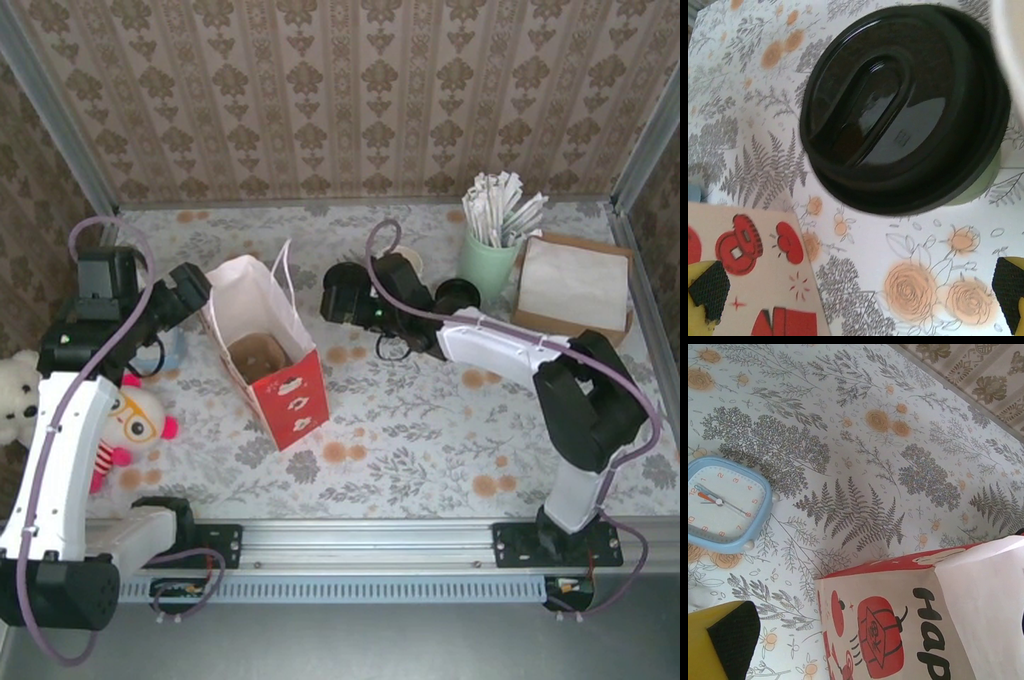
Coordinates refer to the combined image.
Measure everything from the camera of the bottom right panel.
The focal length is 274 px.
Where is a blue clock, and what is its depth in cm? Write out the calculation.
Pixel: (714, 512)
Edges: (696, 545), (736, 463)
Size in the image = √((736 - 696)² + (545 - 463)²) = 91 px
Actual size ≈ 9.2 cm
Distance from the camera = focal length × actual size / size in the image = 274 × 9.2 / 91 = 27.7 cm
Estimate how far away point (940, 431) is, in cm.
48.3
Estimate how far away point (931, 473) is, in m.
0.452
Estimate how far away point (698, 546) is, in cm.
29.3
